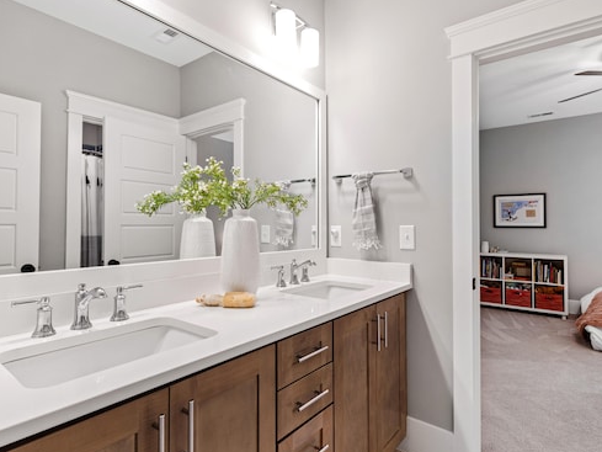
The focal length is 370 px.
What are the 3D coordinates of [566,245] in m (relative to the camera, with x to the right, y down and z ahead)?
(3.64, 0.27, 4.98)

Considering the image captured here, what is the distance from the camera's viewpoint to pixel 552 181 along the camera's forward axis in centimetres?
509

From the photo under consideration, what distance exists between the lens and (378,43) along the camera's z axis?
2089 millimetres

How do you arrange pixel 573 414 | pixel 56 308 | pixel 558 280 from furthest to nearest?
pixel 558 280 > pixel 573 414 > pixel 56 308

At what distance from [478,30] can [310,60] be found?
2.86 ft

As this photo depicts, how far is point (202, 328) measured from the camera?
116 centimetres

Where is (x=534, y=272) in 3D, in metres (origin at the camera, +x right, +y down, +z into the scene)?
(3.18, 0.63, 4.96)

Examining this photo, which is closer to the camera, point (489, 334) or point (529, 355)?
point (529, 355)

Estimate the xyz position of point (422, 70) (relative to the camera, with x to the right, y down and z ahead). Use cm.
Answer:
(64, -82, 192)

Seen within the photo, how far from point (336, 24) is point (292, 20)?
0.46 metres

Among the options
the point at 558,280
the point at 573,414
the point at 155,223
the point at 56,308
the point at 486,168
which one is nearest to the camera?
the point at 56,308

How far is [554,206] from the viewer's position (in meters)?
5.07

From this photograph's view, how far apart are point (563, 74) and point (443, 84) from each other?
102 inches

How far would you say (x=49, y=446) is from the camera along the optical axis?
0.66 m

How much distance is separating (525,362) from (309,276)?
2.28 metres

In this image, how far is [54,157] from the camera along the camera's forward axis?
1183 millimetres

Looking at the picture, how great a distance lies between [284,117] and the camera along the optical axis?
208cm

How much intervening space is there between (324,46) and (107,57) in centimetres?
142

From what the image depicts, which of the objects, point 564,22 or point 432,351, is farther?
point 432,351

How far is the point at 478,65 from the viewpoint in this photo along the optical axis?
183cm

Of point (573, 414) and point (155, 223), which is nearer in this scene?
point (155, 223)

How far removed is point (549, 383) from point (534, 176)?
347 cm

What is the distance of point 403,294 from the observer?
1.94 m
